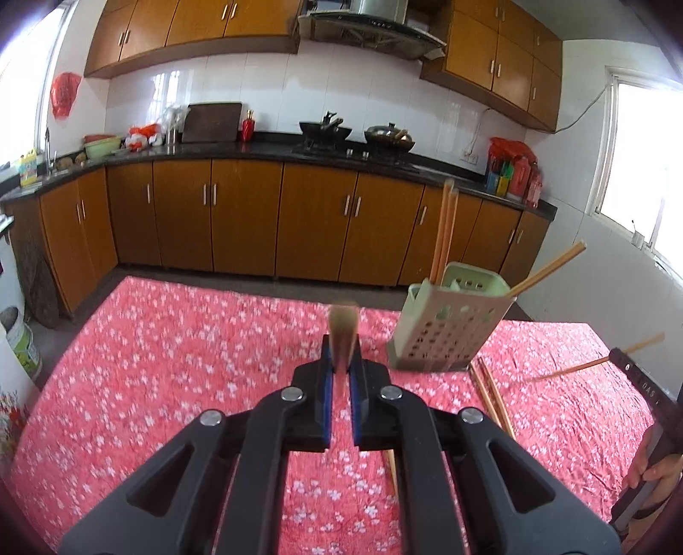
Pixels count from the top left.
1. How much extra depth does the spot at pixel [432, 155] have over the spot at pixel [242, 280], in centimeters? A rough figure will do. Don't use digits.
twenty-three centimetres
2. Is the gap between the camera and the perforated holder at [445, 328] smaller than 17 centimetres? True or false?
false
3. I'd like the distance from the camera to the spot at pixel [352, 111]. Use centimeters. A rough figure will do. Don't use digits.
one hundred fifty-three centimetres
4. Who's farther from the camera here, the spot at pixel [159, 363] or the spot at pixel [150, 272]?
the spot at pixel [150, 272]
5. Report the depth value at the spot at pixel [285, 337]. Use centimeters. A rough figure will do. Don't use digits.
thirty-six centimetres
